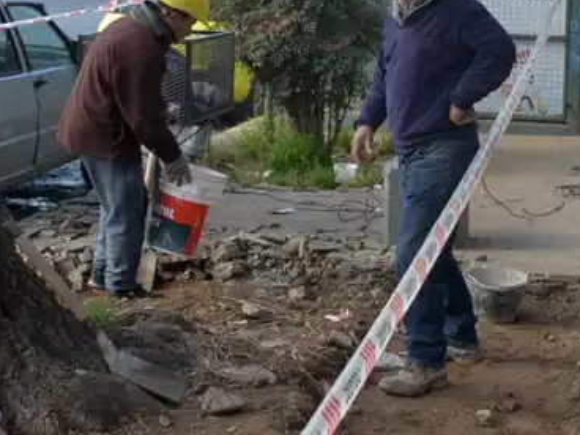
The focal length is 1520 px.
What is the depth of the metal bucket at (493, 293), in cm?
687.5
